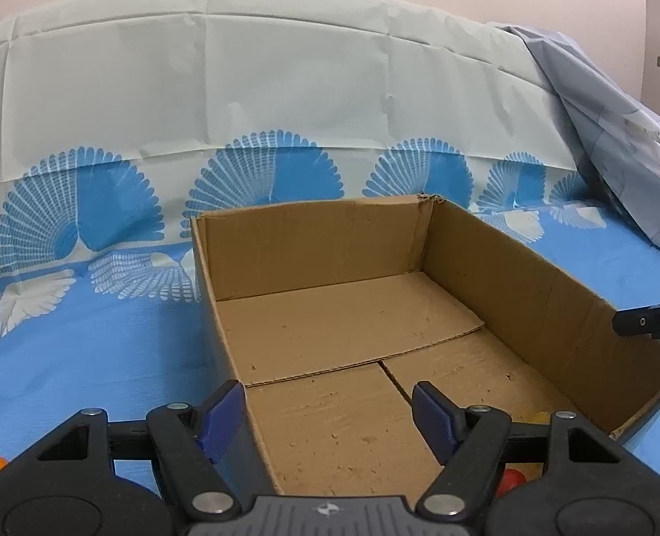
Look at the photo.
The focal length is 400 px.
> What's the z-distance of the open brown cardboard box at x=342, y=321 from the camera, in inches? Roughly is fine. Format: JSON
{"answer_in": 16}
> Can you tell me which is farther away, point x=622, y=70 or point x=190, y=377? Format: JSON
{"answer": "point x=622, y=70"}
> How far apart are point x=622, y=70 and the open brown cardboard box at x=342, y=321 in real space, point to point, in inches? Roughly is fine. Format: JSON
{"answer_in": 71}
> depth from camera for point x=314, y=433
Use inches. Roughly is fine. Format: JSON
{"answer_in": 11}
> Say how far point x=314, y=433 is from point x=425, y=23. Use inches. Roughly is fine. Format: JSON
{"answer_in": 29}
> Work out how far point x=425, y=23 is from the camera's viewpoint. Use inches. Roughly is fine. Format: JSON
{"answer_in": 26}
